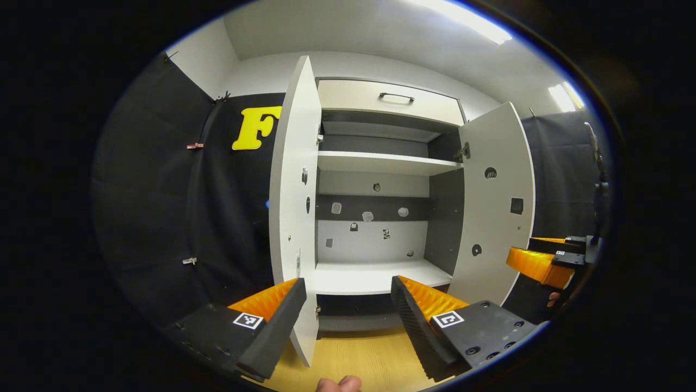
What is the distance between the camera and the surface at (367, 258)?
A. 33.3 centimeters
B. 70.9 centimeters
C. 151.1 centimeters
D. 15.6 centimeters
B. 70.9 centimeters
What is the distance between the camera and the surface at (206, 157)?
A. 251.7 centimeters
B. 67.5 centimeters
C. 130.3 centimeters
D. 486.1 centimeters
B. 67.5 centimeters
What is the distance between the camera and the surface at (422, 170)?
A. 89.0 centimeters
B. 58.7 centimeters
B. 58.7 centimeters
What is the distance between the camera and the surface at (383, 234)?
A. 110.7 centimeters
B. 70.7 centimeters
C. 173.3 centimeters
B. 70.7 centimeters
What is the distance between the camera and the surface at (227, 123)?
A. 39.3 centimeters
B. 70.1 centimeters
B. 70.1 centimeters
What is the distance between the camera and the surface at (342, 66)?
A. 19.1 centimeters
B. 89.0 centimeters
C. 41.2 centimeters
B. 89.0 centimeters
